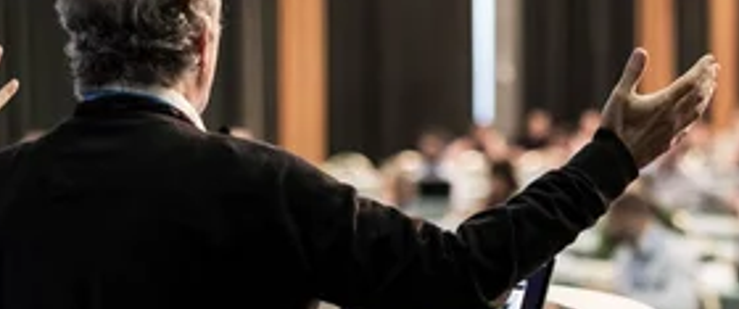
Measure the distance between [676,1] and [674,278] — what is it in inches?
423

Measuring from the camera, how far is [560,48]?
1438 cm

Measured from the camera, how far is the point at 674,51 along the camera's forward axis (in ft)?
57.9

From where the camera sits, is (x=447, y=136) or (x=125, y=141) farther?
(x=447, y=136)

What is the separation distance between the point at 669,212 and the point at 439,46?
163cm

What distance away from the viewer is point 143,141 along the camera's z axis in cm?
178

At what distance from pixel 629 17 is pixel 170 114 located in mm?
13456

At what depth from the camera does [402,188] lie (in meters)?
10.9

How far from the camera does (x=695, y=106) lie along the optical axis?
184 cm

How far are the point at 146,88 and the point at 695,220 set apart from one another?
9.46m

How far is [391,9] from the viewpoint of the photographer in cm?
1154

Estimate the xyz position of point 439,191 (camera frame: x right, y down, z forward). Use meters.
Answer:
(0.44, 0.23, 12.38)

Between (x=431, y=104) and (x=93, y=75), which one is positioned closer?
(x=93, y=75)

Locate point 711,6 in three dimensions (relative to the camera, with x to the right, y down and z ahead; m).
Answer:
(3.36, -1.46, 19.05)

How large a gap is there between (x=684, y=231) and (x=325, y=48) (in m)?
4.73

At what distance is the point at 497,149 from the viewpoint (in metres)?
13.1

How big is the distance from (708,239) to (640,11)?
21.5ft

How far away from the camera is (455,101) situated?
13688 mm

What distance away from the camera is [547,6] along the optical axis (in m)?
14.4

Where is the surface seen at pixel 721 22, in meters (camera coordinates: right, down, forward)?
(3.54, -1.33, 19.48)
